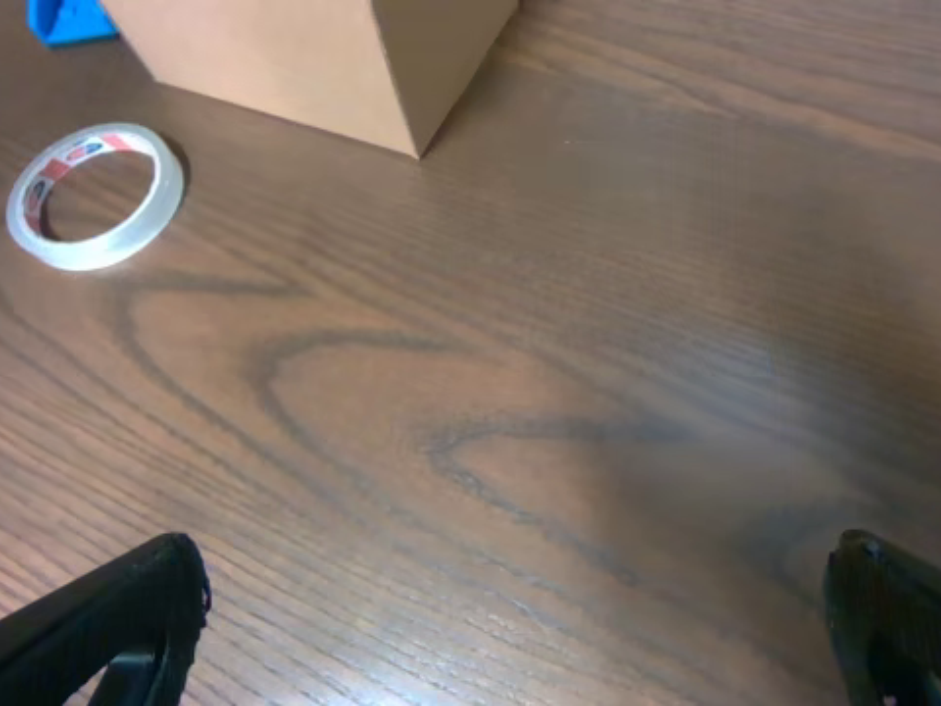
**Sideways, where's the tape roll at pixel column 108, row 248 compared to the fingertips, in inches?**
left by 8 inches

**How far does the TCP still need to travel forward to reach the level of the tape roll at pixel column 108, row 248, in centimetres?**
25 centimetres

